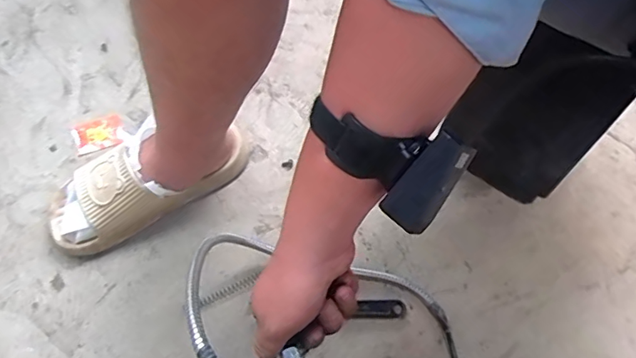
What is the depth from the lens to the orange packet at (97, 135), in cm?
73.7
